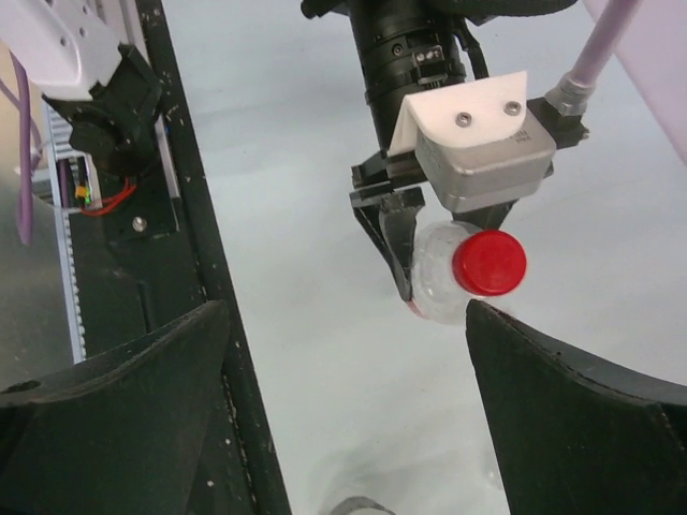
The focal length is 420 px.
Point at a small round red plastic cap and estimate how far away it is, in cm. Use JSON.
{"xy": [490, 262], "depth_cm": 18.5}
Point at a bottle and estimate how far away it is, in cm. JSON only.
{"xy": [464, 262], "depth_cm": 18.7}
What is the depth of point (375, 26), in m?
0.224
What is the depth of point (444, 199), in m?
0.164
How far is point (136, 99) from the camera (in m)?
0.373
